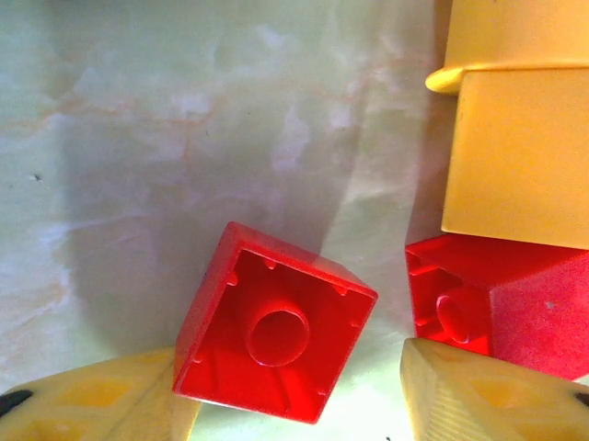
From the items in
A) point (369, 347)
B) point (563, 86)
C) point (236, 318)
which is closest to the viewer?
point (563, 86)

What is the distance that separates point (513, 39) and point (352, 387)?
0.094 meters

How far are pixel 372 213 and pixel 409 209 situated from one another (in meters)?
0.011

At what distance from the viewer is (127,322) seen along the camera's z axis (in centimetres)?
8.5

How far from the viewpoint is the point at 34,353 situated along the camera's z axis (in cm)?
8.1

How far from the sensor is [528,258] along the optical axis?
79mm

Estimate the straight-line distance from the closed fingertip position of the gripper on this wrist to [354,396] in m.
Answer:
0.031

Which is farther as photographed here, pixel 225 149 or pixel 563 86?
pixel 225 149

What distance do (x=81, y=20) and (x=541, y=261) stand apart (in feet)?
0.351

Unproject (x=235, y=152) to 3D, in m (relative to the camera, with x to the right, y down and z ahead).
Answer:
(-0.014, -0.016, 0.084)

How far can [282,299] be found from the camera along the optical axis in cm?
7.6

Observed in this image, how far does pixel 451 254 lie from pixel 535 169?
30 millimetres

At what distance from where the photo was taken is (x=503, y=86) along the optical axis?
66 millimetres

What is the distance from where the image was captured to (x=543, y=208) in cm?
6.6

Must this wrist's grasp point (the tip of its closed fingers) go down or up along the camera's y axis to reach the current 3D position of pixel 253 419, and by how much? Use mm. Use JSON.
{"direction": "down", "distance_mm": 25}

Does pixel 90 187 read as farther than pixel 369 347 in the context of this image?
No

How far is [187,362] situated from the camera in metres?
0.068

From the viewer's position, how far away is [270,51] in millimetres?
82

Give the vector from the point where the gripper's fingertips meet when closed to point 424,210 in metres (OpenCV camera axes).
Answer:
(0.035, -0.032, 0.006)

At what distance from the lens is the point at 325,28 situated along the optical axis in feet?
0.276

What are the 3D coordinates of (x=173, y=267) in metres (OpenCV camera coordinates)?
(-0.029, 0.011, 0.085)

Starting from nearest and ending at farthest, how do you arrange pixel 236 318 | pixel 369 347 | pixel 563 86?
pixel 563 86 < pixel 236 318 < pixel 369 347

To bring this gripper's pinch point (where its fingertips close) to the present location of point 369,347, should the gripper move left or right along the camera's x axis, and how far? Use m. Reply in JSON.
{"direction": "right", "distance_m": 0.021}

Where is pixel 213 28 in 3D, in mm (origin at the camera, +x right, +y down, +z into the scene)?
(-17, -42, 78)

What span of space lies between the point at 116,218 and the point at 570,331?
10.4cm
